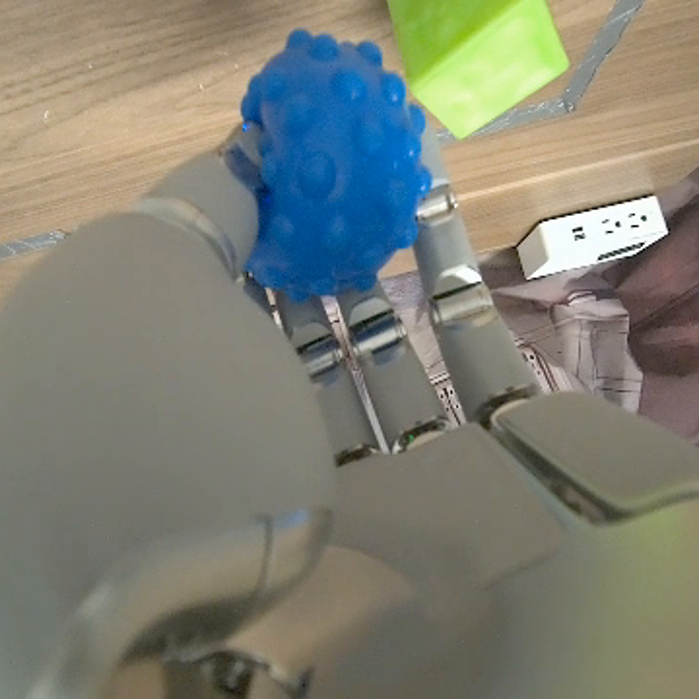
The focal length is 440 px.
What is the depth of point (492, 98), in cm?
19.7
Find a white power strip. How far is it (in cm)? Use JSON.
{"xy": [583, 239], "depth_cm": 49.6}
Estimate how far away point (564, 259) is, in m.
0.512
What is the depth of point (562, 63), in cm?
18.6
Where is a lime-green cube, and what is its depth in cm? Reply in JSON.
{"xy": [480, 45], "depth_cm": 16.9}
